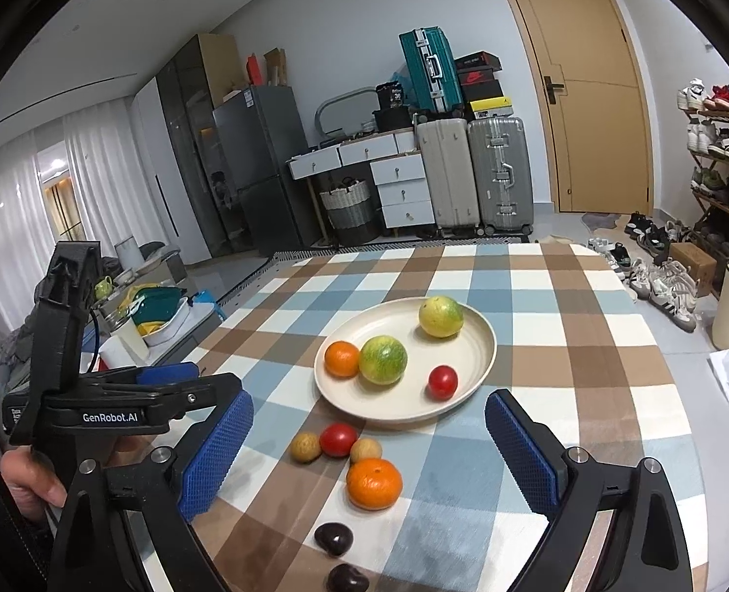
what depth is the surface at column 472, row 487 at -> The range from the camera to the surface at column 472, row 487 is 18.3 centimeters.
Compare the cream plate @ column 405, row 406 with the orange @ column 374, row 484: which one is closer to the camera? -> Between the cream plate @ column 405, row 406 and the orange @ column 374, row 484, the one more in the foreground is the orange.
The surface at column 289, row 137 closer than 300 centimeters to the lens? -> yes
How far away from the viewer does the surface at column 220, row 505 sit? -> From the lens, the surface at column 220, row 505 is about 20.5 centimeters away.
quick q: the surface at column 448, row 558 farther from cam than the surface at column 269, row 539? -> no
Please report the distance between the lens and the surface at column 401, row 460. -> The camera is separated from the surface at column 401, row 460 by 22.3 centimeters.
